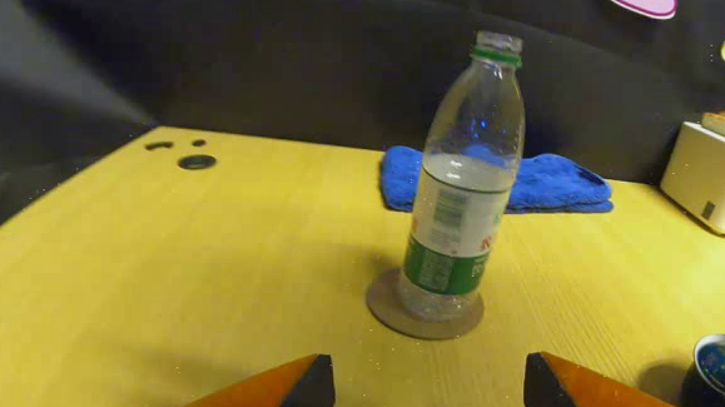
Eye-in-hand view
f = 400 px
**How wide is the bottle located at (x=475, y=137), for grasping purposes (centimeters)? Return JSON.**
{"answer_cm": 5.9}

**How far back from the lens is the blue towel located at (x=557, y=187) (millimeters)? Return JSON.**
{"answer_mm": 573}

